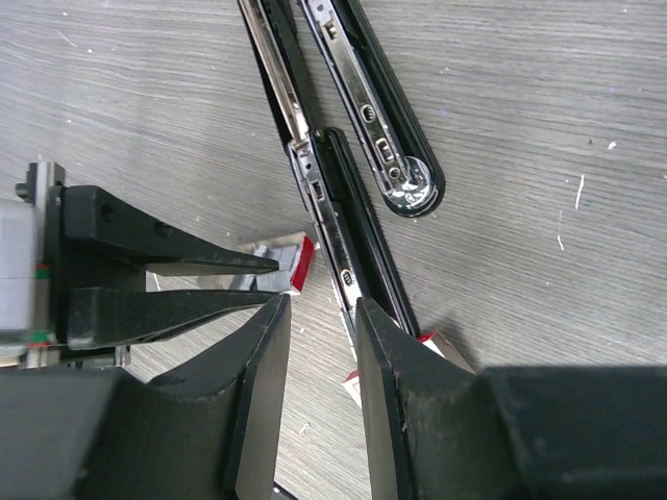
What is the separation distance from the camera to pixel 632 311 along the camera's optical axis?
0.641 feet

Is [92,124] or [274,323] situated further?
[92,124]

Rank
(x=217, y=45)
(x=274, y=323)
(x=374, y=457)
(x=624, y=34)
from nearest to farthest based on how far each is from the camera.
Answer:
1. (x=374, y=457)
2. (x=274, y=323)
3. (x=624, y=34)
4. (x=217, y=45)

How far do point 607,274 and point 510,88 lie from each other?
0.107m

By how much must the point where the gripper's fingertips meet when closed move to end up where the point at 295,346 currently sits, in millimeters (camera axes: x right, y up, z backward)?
(-21, -48, -147)

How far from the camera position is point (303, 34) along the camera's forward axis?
0.270 meters

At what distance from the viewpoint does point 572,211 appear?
204 millimetres

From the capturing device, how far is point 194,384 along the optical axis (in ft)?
0.231

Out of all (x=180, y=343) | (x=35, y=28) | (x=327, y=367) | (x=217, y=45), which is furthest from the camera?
(x=35, y=28)

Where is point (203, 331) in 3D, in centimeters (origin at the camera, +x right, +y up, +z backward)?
(-10.4, -6.4, -34.1)

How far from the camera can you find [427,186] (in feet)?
0.750

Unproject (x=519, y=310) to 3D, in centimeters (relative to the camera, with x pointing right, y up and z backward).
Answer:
(10.4, -3.0, -22.0)

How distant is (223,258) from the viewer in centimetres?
21.8

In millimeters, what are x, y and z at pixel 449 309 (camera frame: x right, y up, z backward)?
(71, -32, -239)

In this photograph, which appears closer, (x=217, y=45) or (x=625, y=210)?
(x=625, y=210)

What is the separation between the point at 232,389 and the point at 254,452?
19 mm

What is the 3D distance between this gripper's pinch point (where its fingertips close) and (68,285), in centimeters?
9.6

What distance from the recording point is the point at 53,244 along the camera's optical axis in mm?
150

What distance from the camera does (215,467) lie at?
60 millimetres

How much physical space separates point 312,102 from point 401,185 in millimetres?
92

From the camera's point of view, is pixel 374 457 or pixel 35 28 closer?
pixel 374 457

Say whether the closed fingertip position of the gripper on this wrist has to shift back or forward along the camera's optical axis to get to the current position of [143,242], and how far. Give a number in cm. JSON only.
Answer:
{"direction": "forward", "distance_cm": 3.2}

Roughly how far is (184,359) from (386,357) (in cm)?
31.0

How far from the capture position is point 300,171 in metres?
0.247

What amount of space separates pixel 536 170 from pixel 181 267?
0.628 ft

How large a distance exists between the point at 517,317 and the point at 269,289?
14.3 cm

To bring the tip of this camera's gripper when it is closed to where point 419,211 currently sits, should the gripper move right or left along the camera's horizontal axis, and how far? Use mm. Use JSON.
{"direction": "right", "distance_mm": 55}
